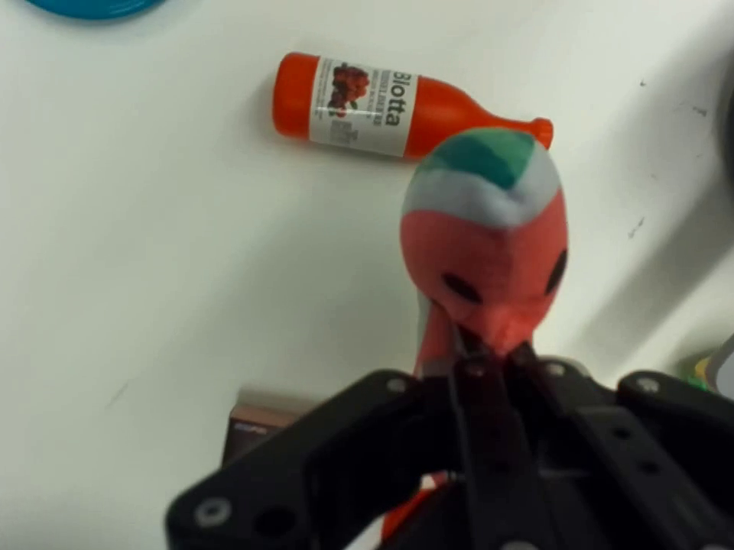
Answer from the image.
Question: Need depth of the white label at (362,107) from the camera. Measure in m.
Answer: 0.212

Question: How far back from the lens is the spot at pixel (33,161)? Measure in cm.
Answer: 24.0

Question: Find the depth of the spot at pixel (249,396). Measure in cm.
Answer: 25.0

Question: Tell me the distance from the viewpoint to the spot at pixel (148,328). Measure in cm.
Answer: 24.7

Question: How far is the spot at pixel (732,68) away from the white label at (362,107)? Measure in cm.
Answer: 16.7

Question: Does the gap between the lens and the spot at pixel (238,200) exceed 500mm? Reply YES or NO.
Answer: NO

